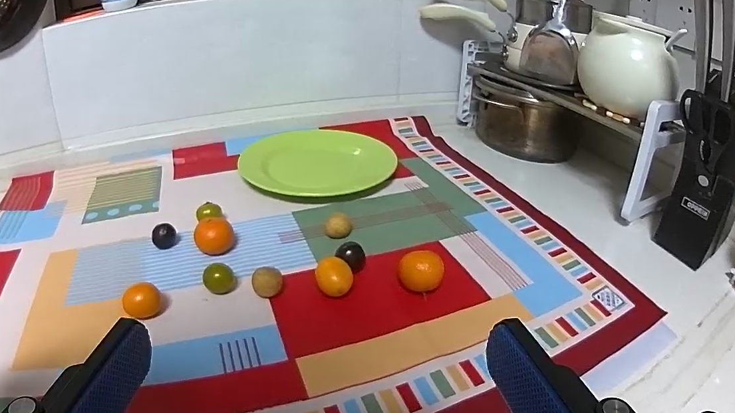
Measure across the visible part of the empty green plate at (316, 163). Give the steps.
Physical size ~ 21.7 cm
Edges: (237, 165), (396, 165)
Size in pixels = 396 - 237 = 159 px
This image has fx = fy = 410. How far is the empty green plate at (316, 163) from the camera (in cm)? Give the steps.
Distance from the camera = focal length * physical size / size in pixels = 410 * 21.7 / 159 = 56.0 cm
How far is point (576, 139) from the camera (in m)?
0.590
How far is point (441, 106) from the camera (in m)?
0.735
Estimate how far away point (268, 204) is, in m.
0.496
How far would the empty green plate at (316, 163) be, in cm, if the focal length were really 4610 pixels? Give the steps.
Distance from the camera = focal length * physical size / size in pixels = 4610 * 21.7 / 159 = 629.2 cm
